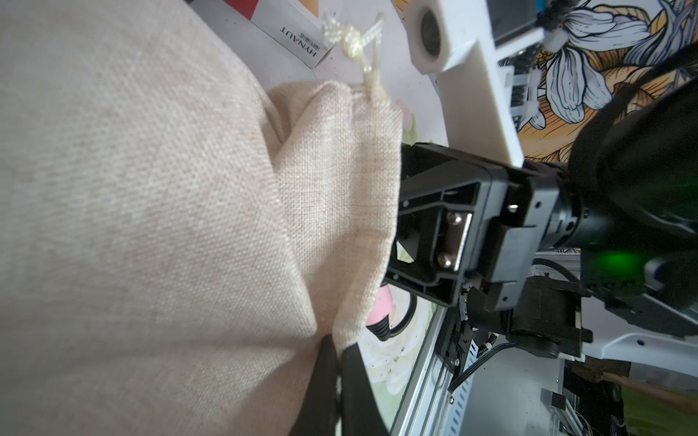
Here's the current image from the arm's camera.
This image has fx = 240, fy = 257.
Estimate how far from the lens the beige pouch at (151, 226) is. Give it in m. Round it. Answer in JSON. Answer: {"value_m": 0.05}
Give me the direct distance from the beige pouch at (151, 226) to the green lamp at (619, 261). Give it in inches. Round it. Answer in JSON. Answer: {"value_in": 10}
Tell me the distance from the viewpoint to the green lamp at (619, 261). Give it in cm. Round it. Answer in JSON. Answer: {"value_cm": 16}
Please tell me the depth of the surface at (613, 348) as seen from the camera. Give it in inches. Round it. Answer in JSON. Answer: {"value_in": 10}
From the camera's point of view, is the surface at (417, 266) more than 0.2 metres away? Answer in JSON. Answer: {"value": false}
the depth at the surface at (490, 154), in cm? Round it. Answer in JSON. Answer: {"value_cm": 13}
